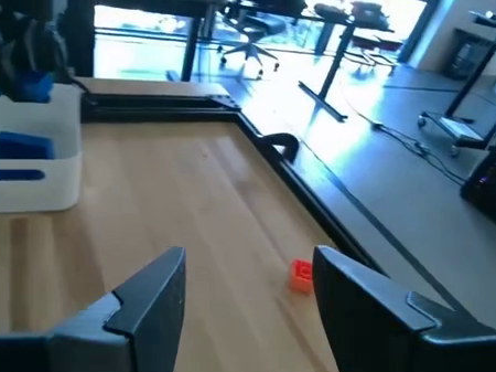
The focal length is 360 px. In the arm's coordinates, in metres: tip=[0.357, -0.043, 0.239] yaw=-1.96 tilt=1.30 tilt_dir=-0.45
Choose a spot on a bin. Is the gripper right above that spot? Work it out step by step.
Bin: at (14, 176)
Spot straight below the gripper: below the image
Gap right in the image: about -0.211 m
Gap up in the image: about 0.261 m
Image right, in the arm's axes = (cos(yaw), sin(yaw)) = (cos(-1.96), sin(-1.96)) = (-0.379, -0.925)
Image up, in the arm's axes = (-sin(yaw), cos(yaw)) = (0.925, -0.379)
Move = gap right * image right + gap up * image up = -0.211 * (-0.379, -0.925) + 0.261 * (0.925, -0.379) = (0.321, 0.096) m
Goal = tip + move = (0.357, -0.043) + (0.321, 0.096) = (0.678, 0.053) m
Length of the move = sqrt(0.321^2 + 0.096^2) = 0.335 m
Lined up (within 0.02 m)? 0.335 >= 0.02, so no
